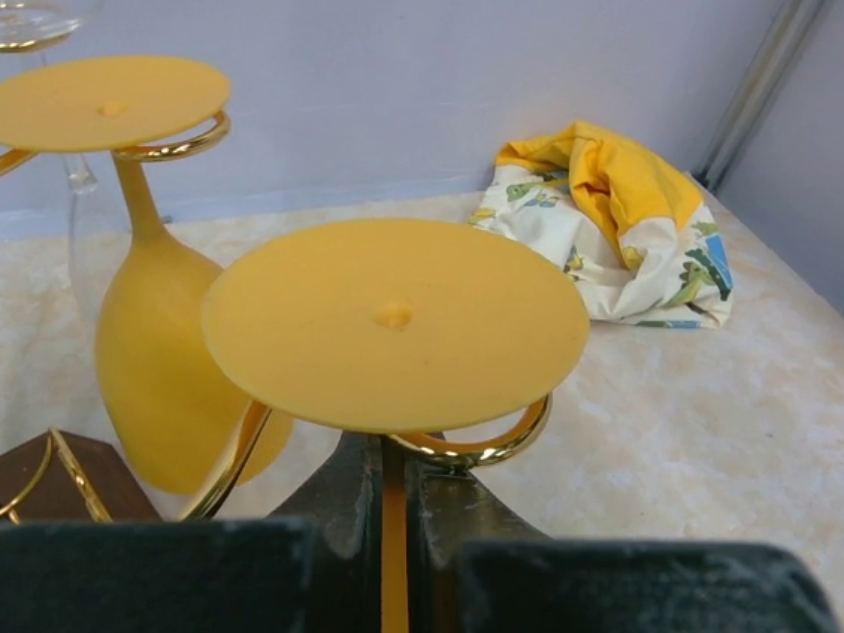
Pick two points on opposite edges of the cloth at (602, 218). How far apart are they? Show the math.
Physical span ~ 28.0 cm
Edge pixels: (507, 144), (727, 316)
Span in pixels = sqrt((727 - 507)**2 + (316 - 144)**2) = 279 px
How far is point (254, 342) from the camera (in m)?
0.104
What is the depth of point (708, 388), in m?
0.469
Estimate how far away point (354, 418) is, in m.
0.090
